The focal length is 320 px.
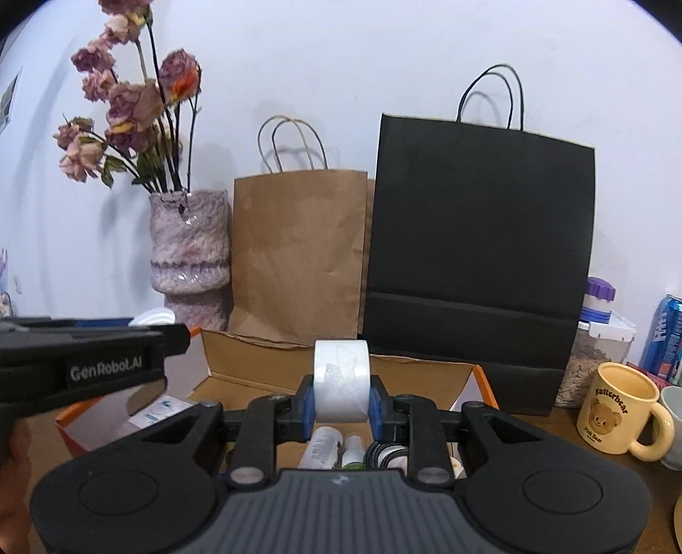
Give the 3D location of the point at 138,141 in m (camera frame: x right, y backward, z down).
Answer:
(-0.261, -0.300, -0.211)

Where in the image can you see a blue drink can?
[665,337]

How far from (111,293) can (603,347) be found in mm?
972

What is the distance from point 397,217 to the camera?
0.325 meters

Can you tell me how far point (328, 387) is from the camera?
127mm

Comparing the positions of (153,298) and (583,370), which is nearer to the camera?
(583,370)

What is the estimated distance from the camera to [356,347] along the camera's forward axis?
0.143 metres

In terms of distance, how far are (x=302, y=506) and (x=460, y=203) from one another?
0.321m

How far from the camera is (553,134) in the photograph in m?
0.330

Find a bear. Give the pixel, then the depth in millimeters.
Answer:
(605, 419), 245 millimeters

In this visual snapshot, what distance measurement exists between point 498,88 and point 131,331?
50.0 centimetres

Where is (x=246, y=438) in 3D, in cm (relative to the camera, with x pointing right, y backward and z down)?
(-2.4, -7.1, 3.2)

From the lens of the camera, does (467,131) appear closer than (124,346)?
No

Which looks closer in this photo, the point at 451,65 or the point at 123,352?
the point at 123,352

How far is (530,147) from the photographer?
26.4 cm

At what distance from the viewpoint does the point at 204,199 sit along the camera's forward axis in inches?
15.50

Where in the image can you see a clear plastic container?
(597, 362)

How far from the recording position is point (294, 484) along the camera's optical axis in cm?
5.3

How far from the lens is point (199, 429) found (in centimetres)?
7.2

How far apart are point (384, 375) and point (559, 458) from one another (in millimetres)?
286
